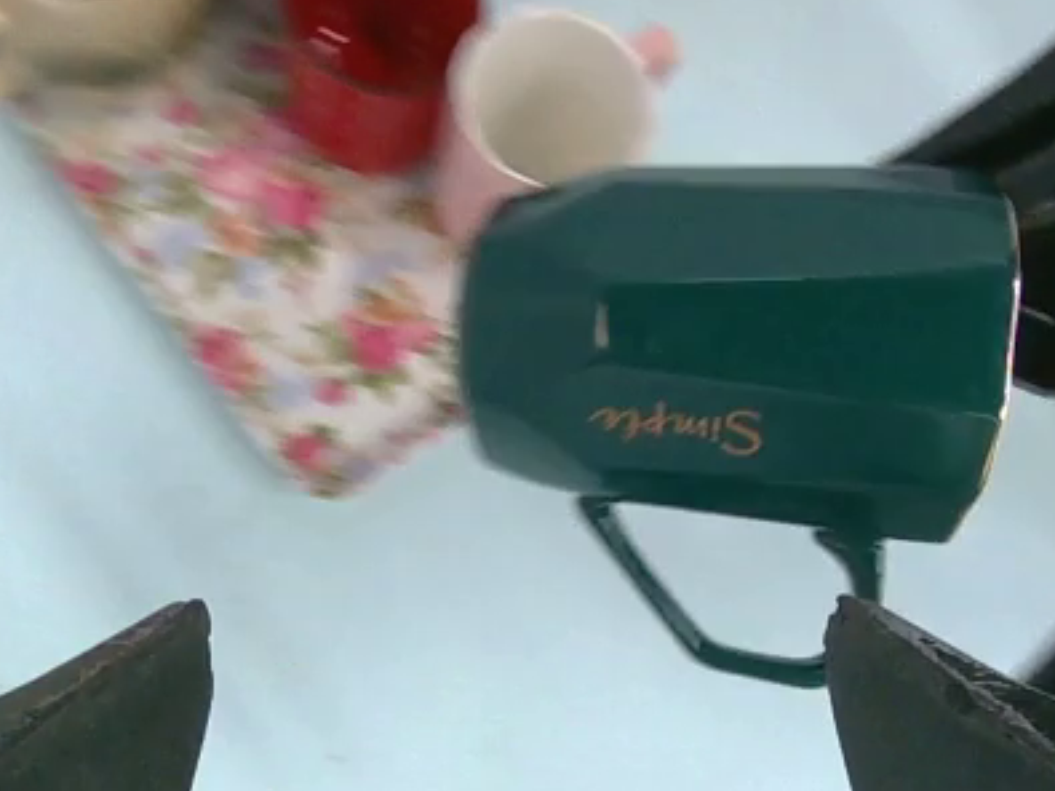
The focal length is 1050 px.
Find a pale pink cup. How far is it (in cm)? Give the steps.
Location: (551, 92)
Edges: (443, 149), (674, 39)
Apparent size = sqrt((674 - 443)**2 + (149 - 39)**2) = 256 px
True size ~ 11.3 cm
Depth = focal length * true size / apparent size = 1050 * 11.3 / 256 = 46.3 cm
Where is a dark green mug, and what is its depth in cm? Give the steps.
Location: (775, 346)
Edges: (474, 430), (1003, 424)
Apparent size = sqrt((1003 - 474)**2 + (430 - 424)**2) = 529 px
True size ~ 11.1 cm
Depth = focal length * true size / apparent size = 1050 * 11.1 / 529 = 22.0 cm
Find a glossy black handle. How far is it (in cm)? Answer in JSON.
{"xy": [864, 559], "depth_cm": 23.0}
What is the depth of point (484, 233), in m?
0.23
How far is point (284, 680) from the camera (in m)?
0.47
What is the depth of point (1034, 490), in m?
0.57
